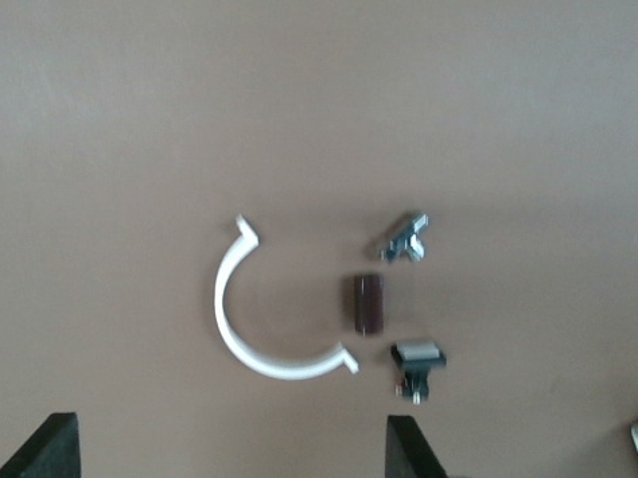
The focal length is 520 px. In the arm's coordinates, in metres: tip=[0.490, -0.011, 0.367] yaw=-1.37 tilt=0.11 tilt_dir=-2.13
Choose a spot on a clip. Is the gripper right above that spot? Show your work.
Clip: at (241, 345)
Going straight down, the gripper lands at: (224, 247)
Gap right in the image ≈ 0.014 m
Gap up in the image ≈ -0.101 m
Image right, in the arm's axes = (cos(yaw), sin(yaw)) = (cos(-1.37), sin(-1.37)) = (0.199, -0.980)
Image up, in the arm's axes = (-sin(yaw), cos(yaw)) = (0.980, 0.199)
Move = gap right × image right + gap up × image up = 0.014 × (0.199, -0.980) + (-0.101) × (0.980, 0.199) = (-0.096, -0.034) m
New position = tip + move = (0.490, -0.011) + (-0.096, -0.034) = (0.394, -0.045) m
Distance to move = √((-0.096)² + (-0.034)²) = 0.102 m
Lined up (within 0.02 m)? 0.102 ≥ 0.02, so no
